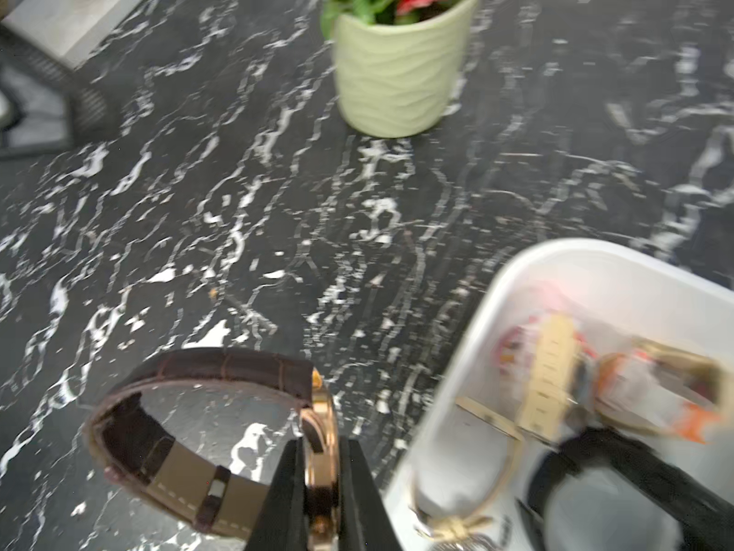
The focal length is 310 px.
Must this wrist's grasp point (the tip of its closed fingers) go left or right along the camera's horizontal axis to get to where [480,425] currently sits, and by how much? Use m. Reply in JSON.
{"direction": "right", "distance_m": 0.077}

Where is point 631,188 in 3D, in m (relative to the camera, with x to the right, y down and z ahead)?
(0.202, -0.063, 0.269)

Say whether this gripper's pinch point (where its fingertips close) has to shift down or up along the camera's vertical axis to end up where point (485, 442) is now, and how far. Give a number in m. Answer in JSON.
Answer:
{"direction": "down", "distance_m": 0.044}

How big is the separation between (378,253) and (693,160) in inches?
9.94

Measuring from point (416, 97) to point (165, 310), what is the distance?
0.256m

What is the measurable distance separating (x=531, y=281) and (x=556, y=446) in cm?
8.9

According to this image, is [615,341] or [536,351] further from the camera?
[615,341]

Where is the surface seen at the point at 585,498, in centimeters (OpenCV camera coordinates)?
(12.3, 11.9, 19.4)

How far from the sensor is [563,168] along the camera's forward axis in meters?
0.276

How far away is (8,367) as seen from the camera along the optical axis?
0.718 feet

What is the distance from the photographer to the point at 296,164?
0.282 m

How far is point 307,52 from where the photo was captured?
0.330 meters

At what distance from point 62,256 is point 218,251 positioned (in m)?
0.154

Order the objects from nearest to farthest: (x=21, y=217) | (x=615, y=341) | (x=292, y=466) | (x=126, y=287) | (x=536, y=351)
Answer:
(x=292, y=466) → (x=536, y=351) → (x=615, y=341) → (x=126, y=287) → (x=21, y=217)

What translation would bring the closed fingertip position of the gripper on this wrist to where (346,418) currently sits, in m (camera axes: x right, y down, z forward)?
(-0.008, 0.040, 0.117)

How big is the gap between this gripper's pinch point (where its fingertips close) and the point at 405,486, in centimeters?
10.7

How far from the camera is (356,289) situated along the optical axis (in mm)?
242

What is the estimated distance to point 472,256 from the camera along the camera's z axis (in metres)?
0.250

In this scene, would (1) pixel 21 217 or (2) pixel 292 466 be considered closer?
(2) pixel 292 466

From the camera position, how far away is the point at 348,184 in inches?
10.77

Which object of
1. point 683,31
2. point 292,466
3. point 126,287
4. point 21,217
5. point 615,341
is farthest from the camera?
point 683,31

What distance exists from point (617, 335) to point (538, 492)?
0.105m

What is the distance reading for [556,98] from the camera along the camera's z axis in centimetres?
30.1

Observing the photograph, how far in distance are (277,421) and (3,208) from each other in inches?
13.97

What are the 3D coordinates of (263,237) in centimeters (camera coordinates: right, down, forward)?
(-9.0, -3.0, 25.7)

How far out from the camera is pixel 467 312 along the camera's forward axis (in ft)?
0.774
